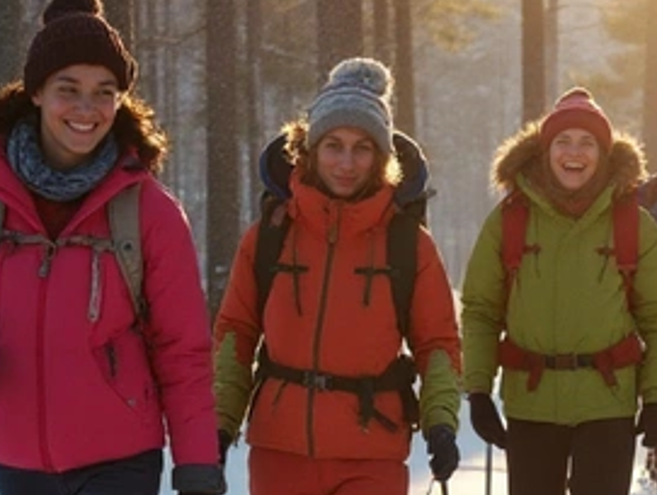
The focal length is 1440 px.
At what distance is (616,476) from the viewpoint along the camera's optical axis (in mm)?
5793

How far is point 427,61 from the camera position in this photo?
70.4 meters

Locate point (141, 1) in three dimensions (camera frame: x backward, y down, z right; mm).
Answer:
(-40766, -6778, -5124)

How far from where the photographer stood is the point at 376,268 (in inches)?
191

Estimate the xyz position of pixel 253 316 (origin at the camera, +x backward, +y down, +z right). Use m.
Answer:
(-5.08, 0.24, -0.26)

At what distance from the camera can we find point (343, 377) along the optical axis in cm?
479

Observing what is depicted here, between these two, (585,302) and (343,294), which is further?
(585,302)

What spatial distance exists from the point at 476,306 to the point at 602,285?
1.80 feet

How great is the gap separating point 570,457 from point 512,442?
0.83ft

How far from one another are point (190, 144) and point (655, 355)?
4527cm

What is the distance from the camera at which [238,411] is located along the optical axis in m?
5.04

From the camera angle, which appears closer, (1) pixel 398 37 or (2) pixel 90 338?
(2) pixel 90 338

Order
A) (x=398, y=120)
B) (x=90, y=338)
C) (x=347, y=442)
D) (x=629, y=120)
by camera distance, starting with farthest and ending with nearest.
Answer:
(x=629, y=120) > (x=398, y=120) > (x=347, y=442) > (x=90, y=338)

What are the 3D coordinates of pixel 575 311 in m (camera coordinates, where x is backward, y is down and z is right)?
(-5.81, 0.26, 1.01)

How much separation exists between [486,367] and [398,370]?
1103mm

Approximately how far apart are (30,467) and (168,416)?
1.35ft

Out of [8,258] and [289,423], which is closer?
[8,258]

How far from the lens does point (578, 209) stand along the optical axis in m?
5.79

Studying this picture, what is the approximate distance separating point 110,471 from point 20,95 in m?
1.09

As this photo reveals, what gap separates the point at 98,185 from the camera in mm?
4006

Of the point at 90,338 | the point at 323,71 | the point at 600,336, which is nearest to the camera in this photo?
the point at 90,338

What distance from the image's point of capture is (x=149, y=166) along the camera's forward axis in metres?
4.20

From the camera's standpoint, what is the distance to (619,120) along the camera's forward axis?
48.8 meters
